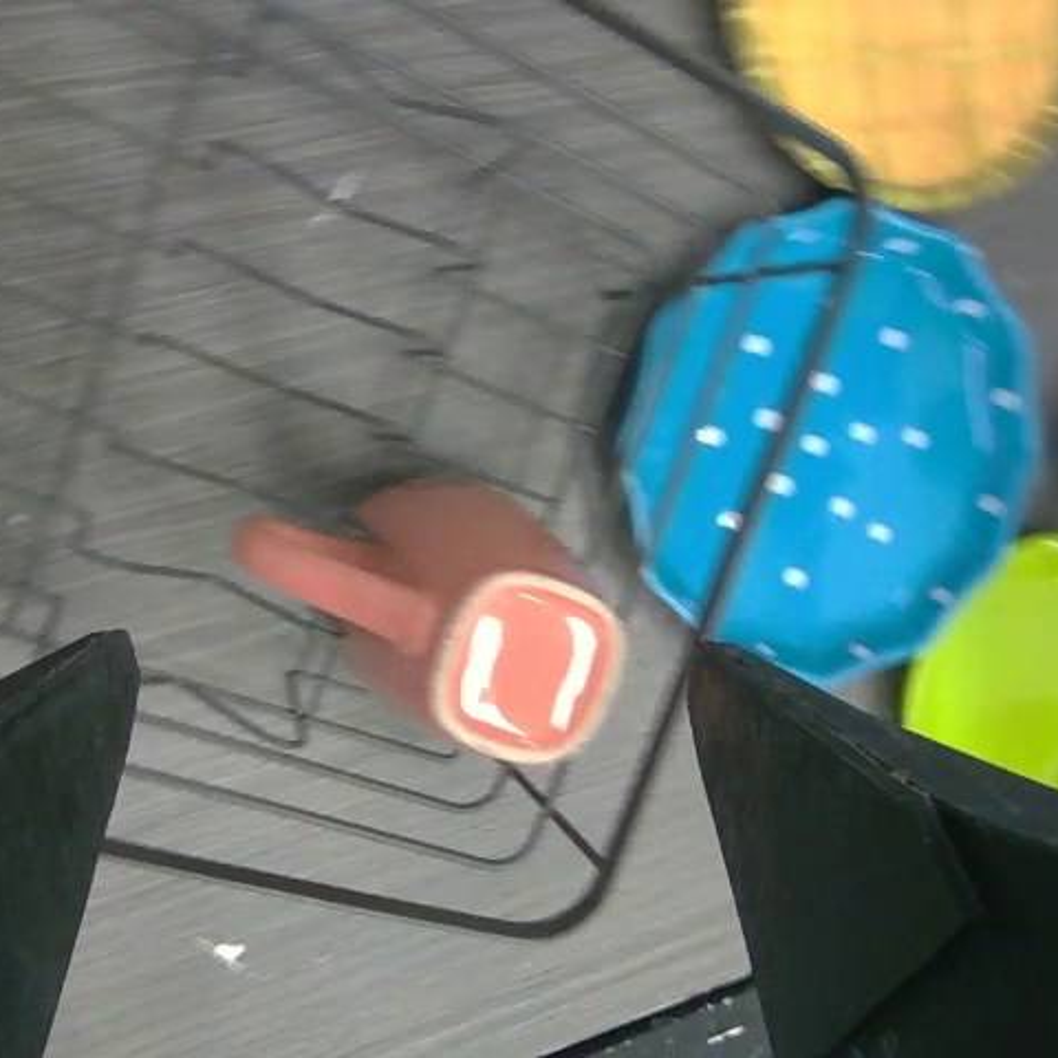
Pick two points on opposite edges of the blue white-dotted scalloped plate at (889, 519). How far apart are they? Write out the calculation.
Physical size: about 17.6 cm
Opposite edges: (758, 278), (920, 647)
Apparent size = sqrt((920 - 758)^2 + (647 - 278)^2) = 403 px
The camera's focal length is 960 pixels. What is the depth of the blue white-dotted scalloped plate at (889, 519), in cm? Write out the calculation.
Depth = focal length * physical size / apparent size = 960 * 17.6 / 403 = 41.9 cm
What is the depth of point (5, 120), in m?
0.31
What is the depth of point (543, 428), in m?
0.38
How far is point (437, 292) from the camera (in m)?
0.36
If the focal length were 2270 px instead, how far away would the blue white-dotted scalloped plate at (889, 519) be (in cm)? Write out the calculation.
Depth = focal length * physical size / apparent size = 2270 * 17.6 / 403 = 99.1 cm
